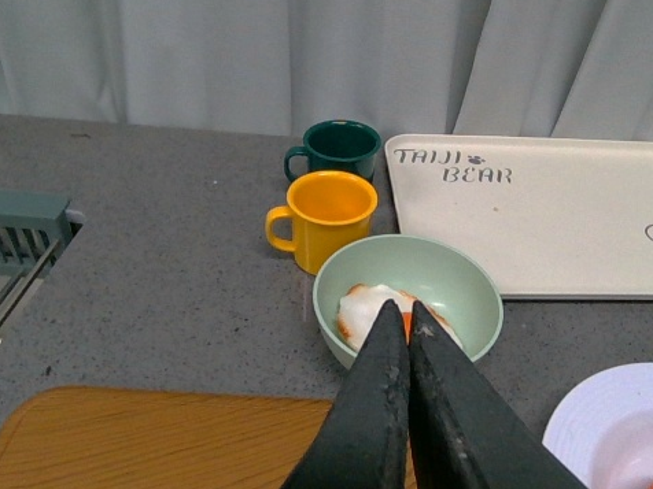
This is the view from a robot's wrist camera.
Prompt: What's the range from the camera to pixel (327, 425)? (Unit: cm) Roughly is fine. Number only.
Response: 7

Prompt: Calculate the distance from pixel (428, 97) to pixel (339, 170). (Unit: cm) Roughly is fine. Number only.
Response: 19

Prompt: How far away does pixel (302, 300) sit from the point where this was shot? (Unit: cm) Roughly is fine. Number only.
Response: 46

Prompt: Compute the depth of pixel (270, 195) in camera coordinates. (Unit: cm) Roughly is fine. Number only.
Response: 58

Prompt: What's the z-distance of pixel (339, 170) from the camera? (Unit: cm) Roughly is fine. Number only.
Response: 51

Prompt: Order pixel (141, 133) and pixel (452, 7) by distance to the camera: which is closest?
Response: pixel (452, 7)

